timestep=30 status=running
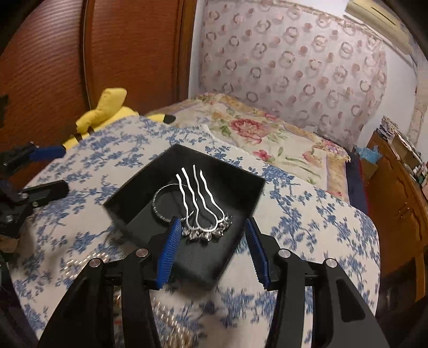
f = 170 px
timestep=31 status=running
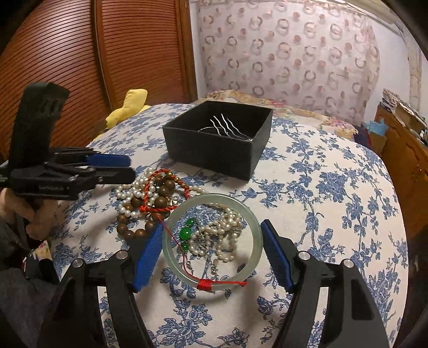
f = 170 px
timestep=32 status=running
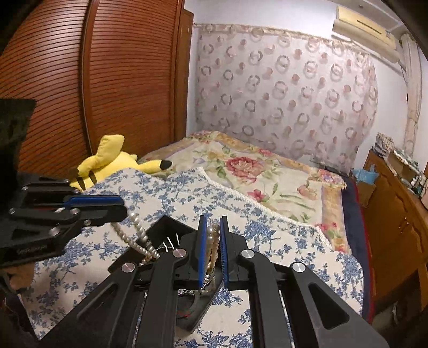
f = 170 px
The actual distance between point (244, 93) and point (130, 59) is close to 144 cm.
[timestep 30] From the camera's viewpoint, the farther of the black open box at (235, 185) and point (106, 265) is the black open box at (235, 185).
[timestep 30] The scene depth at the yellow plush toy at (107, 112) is 50 cm.
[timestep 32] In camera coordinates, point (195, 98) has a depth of 209 cm.
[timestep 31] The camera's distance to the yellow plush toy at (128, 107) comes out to 60 cm.
